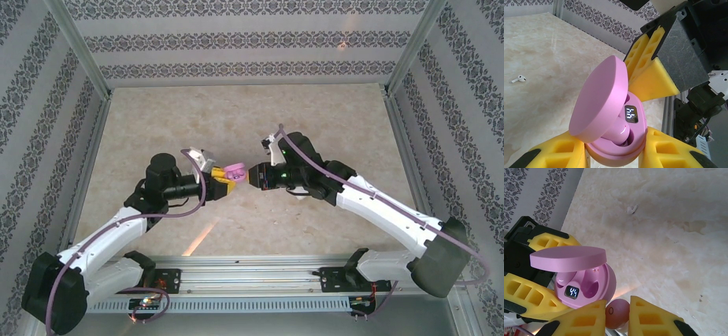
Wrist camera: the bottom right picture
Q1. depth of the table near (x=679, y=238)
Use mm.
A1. ~283 millimeters

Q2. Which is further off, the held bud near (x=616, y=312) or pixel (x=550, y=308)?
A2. pixel (x=550, y=308)

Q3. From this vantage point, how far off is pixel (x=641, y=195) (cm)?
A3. ~36.4 centimeters

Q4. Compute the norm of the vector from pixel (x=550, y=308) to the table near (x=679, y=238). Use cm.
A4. ~26.4 centimeters

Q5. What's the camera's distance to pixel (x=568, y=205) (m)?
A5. ~0.667 meters

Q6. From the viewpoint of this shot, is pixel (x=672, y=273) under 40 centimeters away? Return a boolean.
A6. true

